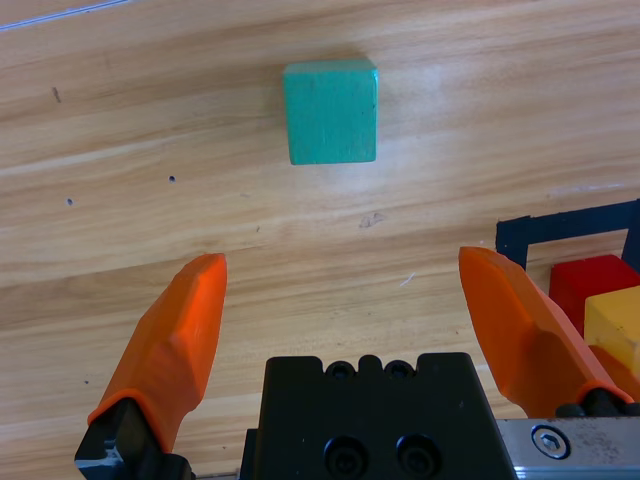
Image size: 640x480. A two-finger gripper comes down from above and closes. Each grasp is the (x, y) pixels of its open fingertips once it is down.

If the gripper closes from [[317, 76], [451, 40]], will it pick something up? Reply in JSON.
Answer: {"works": false, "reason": "finger_hits_object"}

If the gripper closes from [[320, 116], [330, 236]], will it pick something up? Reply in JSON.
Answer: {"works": false, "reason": "finger_hits_object"}

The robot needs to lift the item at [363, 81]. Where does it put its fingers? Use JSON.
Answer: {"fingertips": [[269, 106], [392, 103]]}

